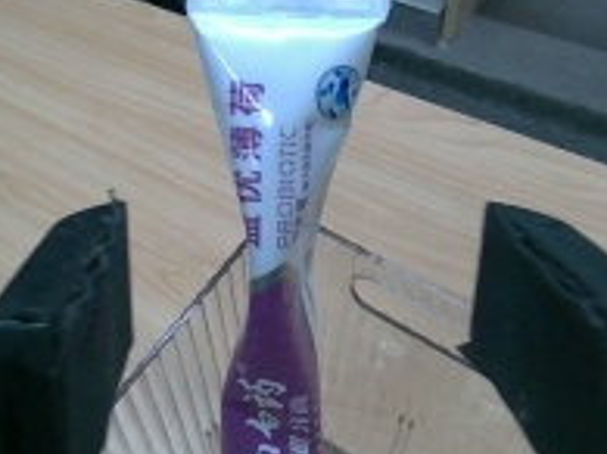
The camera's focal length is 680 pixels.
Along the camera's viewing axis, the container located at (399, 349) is 208 millimeters out.
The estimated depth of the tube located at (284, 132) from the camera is 152 millimeters.
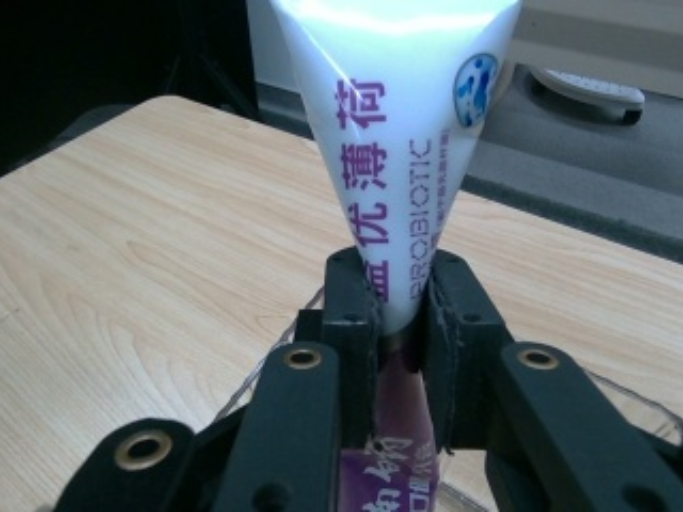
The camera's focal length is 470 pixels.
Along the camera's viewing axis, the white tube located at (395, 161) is 71 millimeters out.
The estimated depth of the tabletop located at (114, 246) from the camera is 339 millimeters.
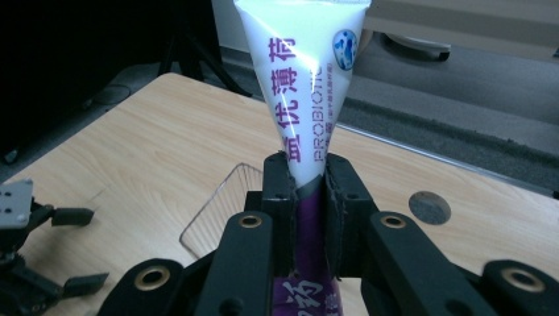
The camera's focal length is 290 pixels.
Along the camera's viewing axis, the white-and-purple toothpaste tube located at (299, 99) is 81 millimeters out.
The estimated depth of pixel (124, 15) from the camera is 1422 millimeters.
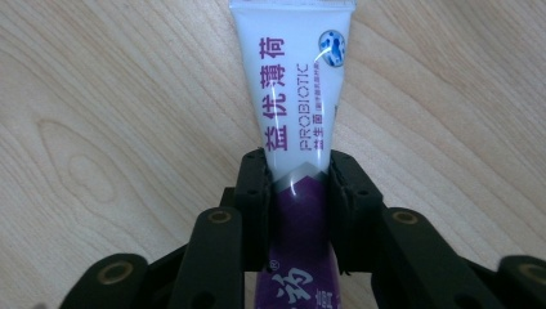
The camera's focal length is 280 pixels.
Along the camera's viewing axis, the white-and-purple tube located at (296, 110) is 81 millimeters out.
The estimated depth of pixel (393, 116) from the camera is 113 millimeters.
